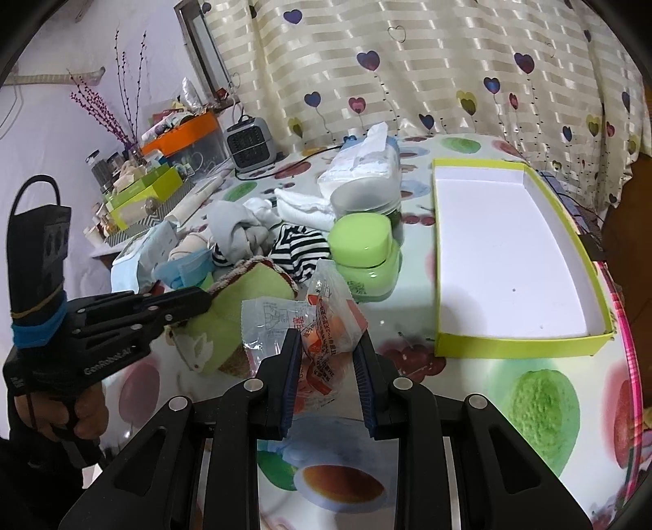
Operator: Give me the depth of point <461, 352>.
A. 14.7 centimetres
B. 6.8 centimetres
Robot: A. 14.7 centimetres
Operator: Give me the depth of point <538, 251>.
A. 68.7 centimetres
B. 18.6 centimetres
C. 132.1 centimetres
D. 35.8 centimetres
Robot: B. 18.6 centimetres
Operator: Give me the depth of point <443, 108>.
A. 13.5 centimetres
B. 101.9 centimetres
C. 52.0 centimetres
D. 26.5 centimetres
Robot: C. 52.0 centimetres
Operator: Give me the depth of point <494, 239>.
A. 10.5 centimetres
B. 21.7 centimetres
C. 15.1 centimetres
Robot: B. 21.7 centimetres
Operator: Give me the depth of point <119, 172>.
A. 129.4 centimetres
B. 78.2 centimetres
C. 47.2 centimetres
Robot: B. 78.2 centimetres
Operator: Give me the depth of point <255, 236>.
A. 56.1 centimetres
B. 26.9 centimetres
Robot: B. 26.9 centimetres
